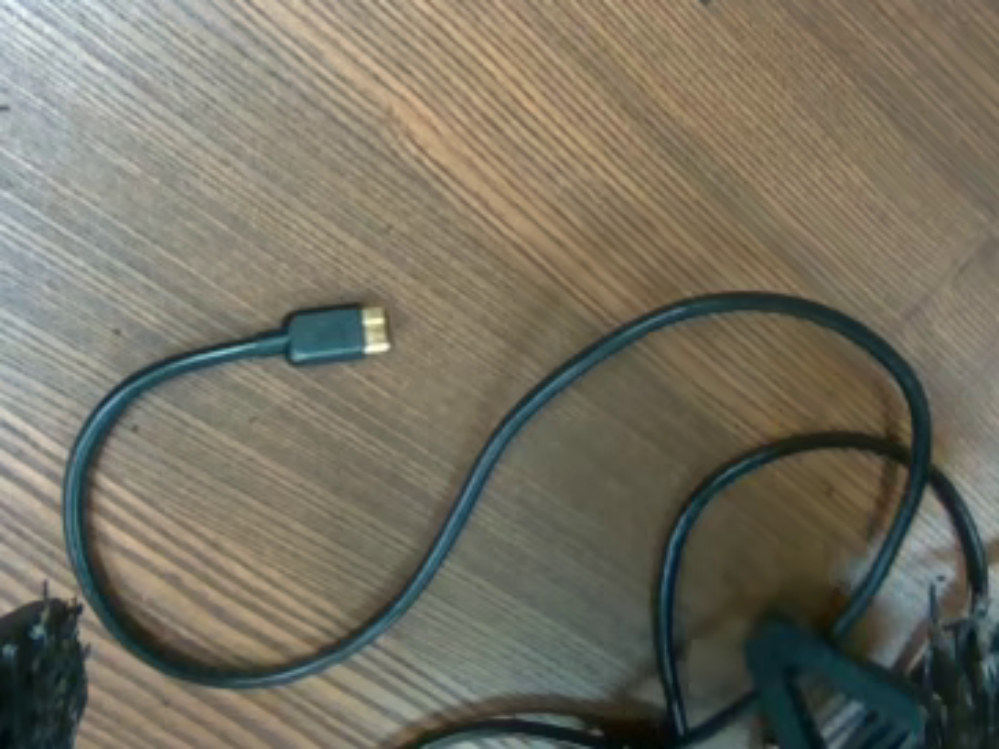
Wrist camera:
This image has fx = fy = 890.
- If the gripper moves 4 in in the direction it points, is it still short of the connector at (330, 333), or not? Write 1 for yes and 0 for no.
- 1
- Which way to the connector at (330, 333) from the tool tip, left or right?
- left
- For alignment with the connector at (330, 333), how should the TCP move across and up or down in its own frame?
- left 2.0 in, then down 1.3 in
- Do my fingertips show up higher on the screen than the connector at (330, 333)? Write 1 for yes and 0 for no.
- 0
